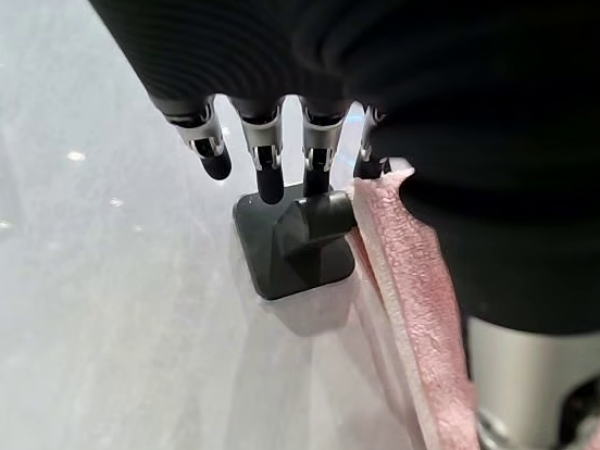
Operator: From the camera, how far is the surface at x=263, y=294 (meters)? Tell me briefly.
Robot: The z-distance from the camera to the surface at x=263, y=294 is 0.205 m.
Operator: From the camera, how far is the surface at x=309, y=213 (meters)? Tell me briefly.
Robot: The z-distance from the camera to the surface at x=309, y=213 is 0.178 m.
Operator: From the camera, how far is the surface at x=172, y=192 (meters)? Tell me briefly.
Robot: The z-distance from the camera to the surface at x=172, y=192 is 0.208 m.
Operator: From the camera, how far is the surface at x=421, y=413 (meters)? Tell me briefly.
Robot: The z-distance from the camera to the surface at x=421, y=413 is 0.183 m.
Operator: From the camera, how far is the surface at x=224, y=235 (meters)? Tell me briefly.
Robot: The z-distance from the camera to the surface at x=224, y=235 is 0.209 m.
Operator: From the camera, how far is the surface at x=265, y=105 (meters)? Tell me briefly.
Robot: The z-distance from the camera to the surface at x=265, y=105 is 0.135 m.
